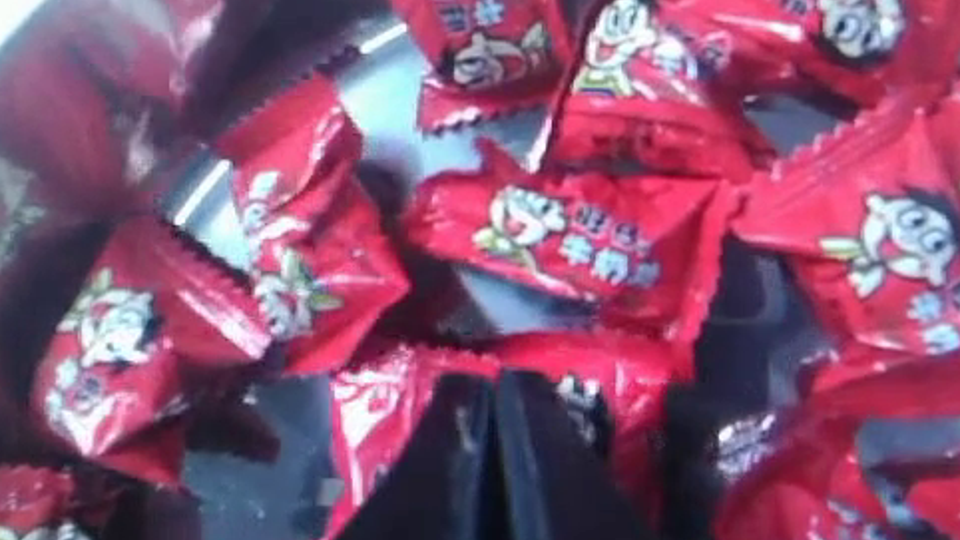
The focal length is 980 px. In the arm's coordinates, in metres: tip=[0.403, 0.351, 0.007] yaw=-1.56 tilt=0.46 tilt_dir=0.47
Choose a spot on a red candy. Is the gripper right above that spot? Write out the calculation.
Red candy: pixel (592, 377)
Spot straight below the gripper: (508, 430)
Offset right in the image ≈ 0.011 m
Offset up in the image ≈ 0.007 m
Image right, in the arm's axes = (cos(yaw), sin(yaw)) = (cos(-1.56), sin(-1.56)) = (0.011, -1.000)
Image up, in the arm's axes = (-sin(yaw), cos(yaw)) = (1.000, 0.011)
Move = offset right * image right + offset up * image up = 0.011 * (0.011, -1.000) + 0.007 * (1.000, 0.011) = (0.007, -0.011) m
New position = tip + move = (0.403, 0.351) + (0.007, -0.011) = (0.410, 0.340) m
Distance to move = sqrt(0.007^2 + (-0.011)^2) = 0.013 m
Lined up (within 0.02 m)? 0.013 < 0.02, so yes
